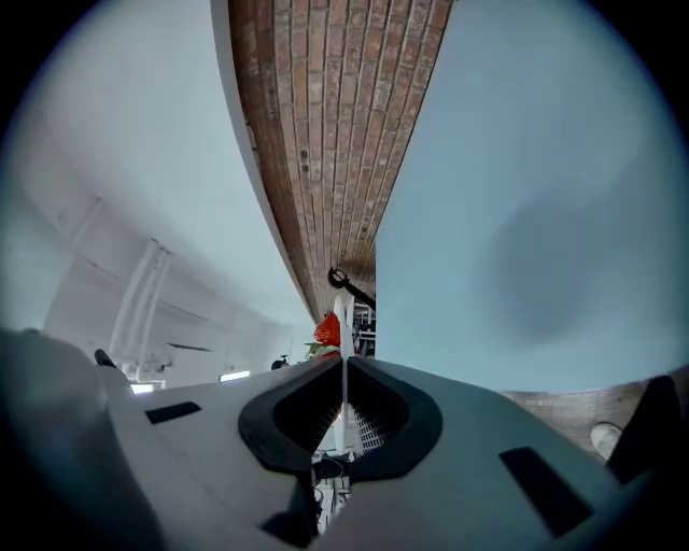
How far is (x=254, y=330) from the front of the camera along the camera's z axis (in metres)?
3.715

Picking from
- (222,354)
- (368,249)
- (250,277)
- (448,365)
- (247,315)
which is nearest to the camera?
(448,365)

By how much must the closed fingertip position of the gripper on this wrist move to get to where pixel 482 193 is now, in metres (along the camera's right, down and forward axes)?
(0.242, -0.194, 0.106)

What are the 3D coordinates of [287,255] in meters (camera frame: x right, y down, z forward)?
(-0.501, -0.168, 1.348)

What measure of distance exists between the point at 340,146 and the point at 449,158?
468 millimetres

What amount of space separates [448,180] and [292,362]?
4589mm

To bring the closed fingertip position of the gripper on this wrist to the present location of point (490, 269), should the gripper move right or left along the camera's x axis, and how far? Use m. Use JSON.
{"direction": "right", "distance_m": 0.225}

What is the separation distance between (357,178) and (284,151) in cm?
36.0

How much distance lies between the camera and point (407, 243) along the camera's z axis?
53.4cm

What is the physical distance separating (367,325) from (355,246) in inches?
37.22

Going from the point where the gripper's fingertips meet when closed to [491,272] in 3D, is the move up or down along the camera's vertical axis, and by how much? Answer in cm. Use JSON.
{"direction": "up", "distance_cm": 5.6}

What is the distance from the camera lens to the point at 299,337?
409.6 centimetres

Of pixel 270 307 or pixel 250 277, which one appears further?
pixel 270 307

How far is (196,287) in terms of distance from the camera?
185.1cm

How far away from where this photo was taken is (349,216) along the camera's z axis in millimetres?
942

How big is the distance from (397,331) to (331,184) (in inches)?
28.87

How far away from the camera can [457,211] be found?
0.285 m

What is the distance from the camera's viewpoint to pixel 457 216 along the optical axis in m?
0.285

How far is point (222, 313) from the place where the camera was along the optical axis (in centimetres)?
248.0

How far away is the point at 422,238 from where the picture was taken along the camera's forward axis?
42.9cm

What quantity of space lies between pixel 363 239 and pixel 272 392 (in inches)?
43.80

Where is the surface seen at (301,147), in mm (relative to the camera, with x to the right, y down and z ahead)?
(-190, -549, 584)

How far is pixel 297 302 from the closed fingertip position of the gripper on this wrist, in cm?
226.1

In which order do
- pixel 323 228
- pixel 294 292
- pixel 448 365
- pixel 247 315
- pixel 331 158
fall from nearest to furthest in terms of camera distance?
pixel 448 365, pixel 331 158, pixel 323 228, pixel 294 292, pixel 247 315

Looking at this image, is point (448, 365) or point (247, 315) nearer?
point (448, 365)

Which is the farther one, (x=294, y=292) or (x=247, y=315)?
(x=247, y=315)

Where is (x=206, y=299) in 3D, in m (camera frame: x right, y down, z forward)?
(-2.194, 0.388, 2.071)
